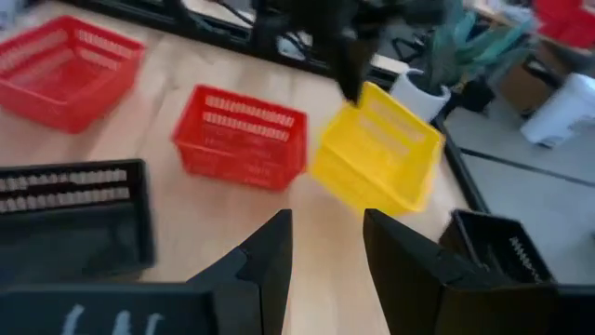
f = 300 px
(1) Compute the left/right, up/down and forward/back components of the move to the black basket near (486, 237), in the hand frame. (in inches)
Solution: right 9.7 in, down 6.8 in, forward 10.0 in
(2) How far to the side of the end effector does the yellow basket near (376, 158) lie? (in inches)
Solution: right 3.6 in
(3) What distance separates the yellow basket near (376, 158) from the camera? (in inches)
Solution: ~15.3 in
